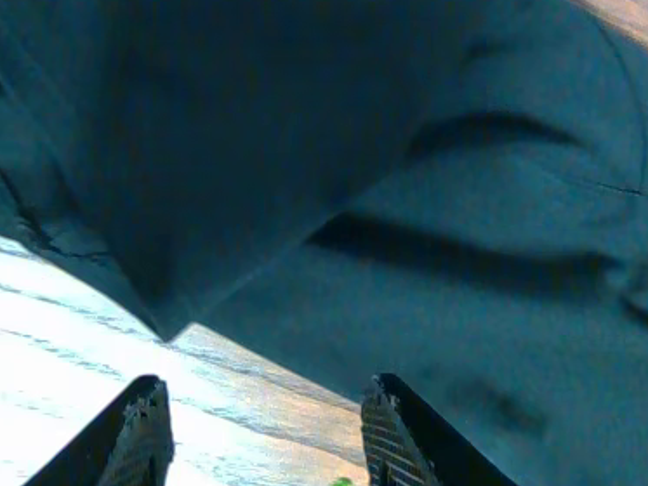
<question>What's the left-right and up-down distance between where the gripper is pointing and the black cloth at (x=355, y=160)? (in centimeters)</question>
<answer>Correction is 2.4 cm right and 1.5 cm up.</answer>
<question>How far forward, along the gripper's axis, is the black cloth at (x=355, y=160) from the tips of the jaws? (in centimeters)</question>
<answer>7.4 cm from the fingertips.</answer>
